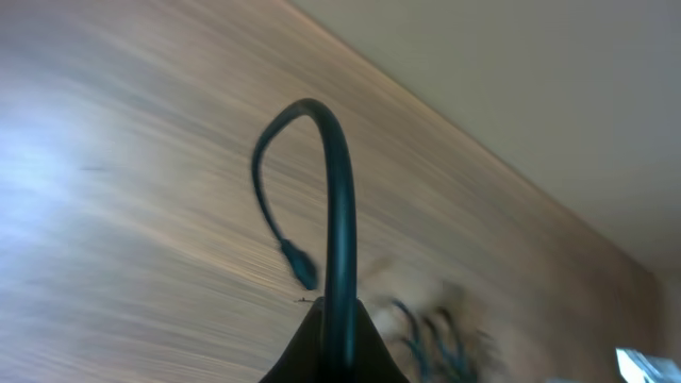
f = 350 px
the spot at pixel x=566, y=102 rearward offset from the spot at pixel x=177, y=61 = 0.085 metres.
